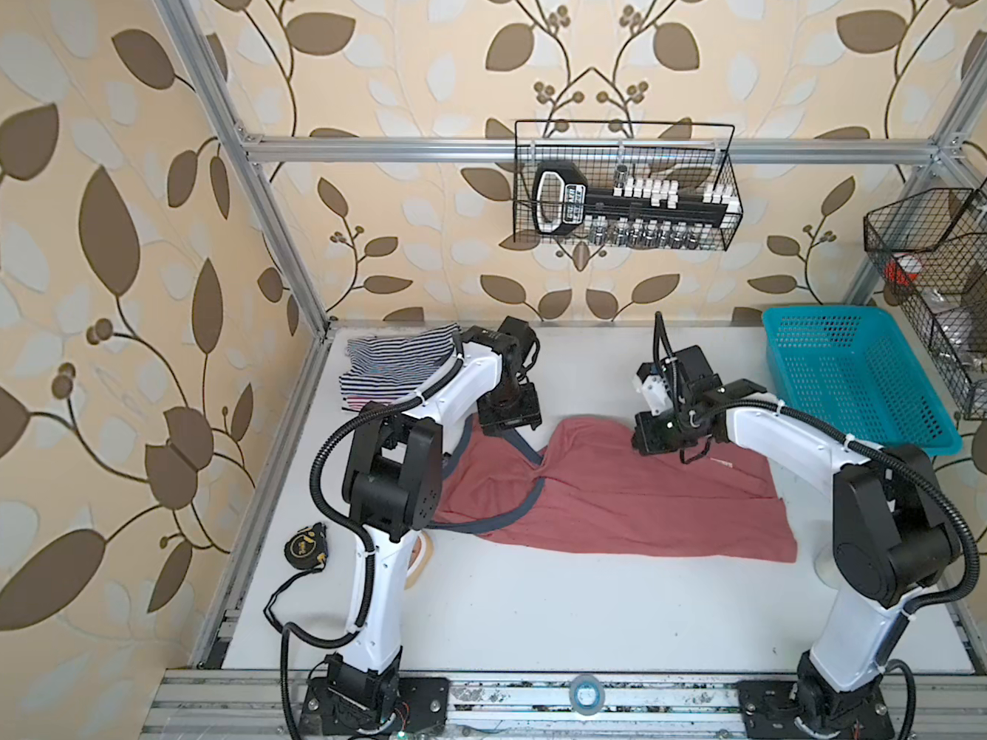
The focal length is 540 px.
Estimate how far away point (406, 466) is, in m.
0.57
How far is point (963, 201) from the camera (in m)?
0.84
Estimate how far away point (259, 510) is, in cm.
100.1
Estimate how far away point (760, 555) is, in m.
0.90
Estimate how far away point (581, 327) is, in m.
1.25
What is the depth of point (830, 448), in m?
0.55
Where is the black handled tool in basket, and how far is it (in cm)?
(561, 198), 84.7 cm
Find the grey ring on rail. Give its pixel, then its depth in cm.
(586, 693), 76.6 cm
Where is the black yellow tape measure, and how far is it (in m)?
(308, 548), 0.875 m
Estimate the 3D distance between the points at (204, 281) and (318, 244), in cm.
28.7
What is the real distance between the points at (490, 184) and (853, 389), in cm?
82.9
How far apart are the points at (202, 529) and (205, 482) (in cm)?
7.4
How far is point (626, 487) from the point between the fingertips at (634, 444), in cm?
8.4
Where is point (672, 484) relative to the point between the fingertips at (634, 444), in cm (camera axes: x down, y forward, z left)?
7.6, 2.9, -7.2
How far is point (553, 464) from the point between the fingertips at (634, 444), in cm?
15.3
